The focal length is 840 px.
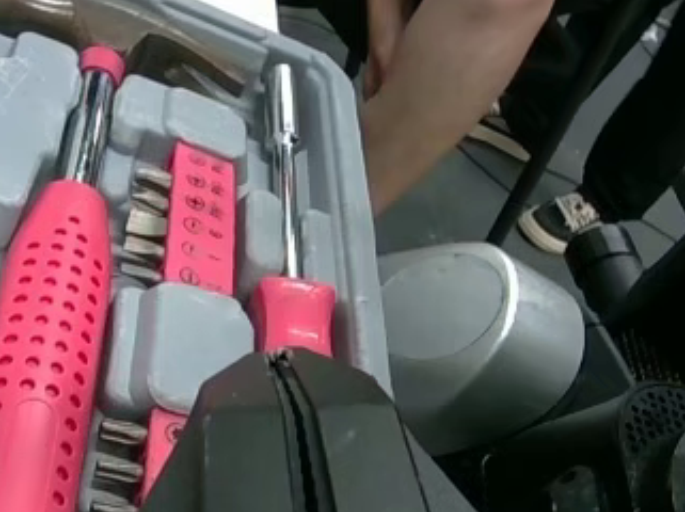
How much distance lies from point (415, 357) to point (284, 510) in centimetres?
28.6

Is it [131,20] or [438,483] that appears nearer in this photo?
[438,483]

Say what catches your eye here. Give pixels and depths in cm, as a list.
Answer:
- pink screwdriver (11, 434): 13.2 cm
- bit rack (184, 252): 17.9 cm

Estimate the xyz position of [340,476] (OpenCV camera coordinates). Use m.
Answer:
(0.000, 0.018, 0.068)

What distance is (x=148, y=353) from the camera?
15.7 centimetres

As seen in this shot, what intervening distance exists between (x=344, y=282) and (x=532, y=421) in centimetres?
17.9

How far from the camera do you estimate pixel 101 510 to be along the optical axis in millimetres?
136

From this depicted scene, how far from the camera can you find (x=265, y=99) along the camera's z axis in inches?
9.43

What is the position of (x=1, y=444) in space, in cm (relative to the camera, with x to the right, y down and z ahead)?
(-5.6, 3.1, 13.0)

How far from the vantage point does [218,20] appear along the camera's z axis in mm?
240

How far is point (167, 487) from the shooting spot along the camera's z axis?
0.07 m

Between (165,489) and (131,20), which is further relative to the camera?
(131,20)

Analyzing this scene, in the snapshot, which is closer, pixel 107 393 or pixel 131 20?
pixel 107 393

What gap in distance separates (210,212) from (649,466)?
160 millimetres

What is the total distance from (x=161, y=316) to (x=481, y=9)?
79.7cm

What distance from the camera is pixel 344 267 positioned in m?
0.20

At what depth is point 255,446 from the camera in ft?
0.23

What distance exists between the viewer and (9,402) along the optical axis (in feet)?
0.44
